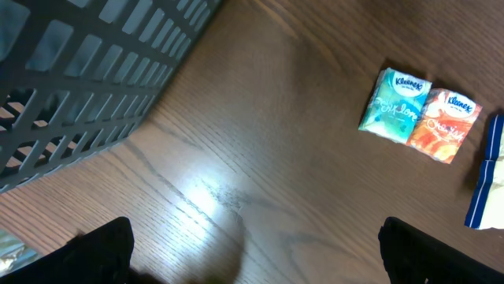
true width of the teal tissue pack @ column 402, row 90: 5.4 cm.
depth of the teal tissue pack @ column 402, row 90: 28.2 cm.
